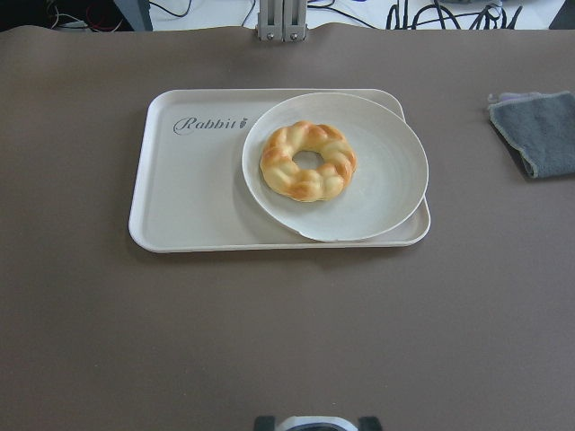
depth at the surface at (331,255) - 42.0 cm
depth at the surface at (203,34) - 58.7 cm
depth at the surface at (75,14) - 68.3 cm
